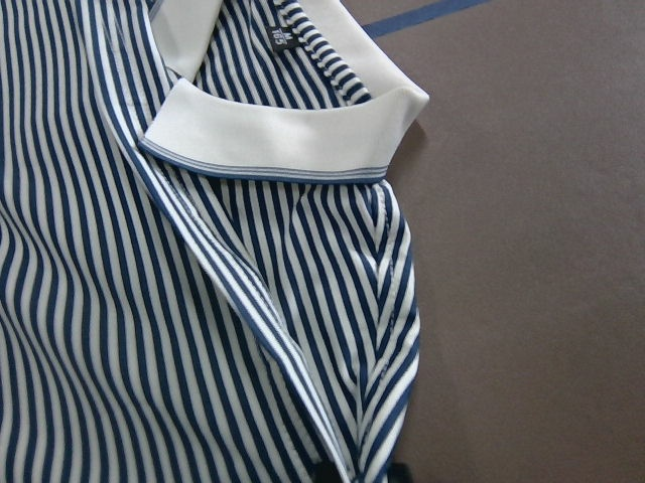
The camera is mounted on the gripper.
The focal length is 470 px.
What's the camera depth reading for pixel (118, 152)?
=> It's about 0.215 m away.
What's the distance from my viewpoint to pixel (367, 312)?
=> I'd say 0.172 m.
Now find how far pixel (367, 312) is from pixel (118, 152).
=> 0.136 m
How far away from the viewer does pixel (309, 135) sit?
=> 0.201 m.
